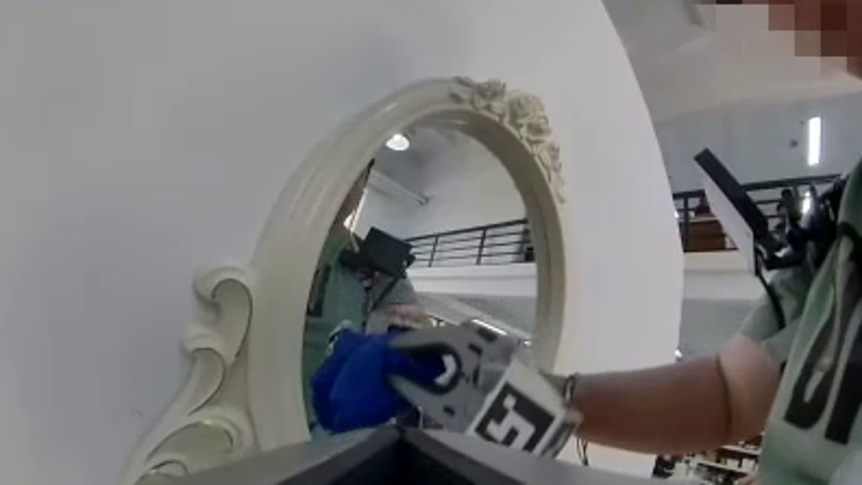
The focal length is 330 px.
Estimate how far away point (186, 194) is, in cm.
25.9
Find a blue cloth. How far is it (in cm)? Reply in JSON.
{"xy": [349, 390], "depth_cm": 32.8}
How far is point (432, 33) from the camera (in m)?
0.422
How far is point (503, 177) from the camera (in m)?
0.546
